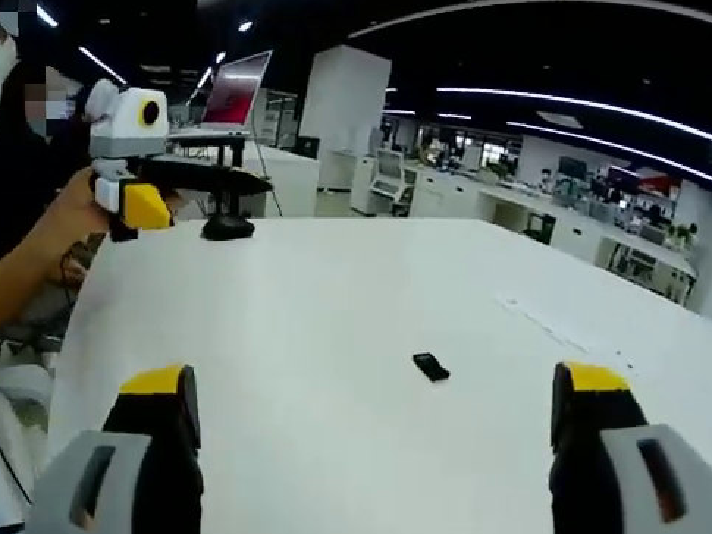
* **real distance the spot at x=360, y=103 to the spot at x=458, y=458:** 5252 millimeters
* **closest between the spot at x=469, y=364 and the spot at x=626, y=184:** the spot at x=469, y=364
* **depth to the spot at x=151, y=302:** 312 millimeters
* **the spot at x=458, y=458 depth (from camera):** 206 millimeters
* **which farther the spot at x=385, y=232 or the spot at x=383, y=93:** the spot at x=383, y=93
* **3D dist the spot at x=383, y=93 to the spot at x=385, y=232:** 4922 millimeters
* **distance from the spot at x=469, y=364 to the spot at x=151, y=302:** 384 millimeters
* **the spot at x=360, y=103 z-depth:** 4611 millimeters
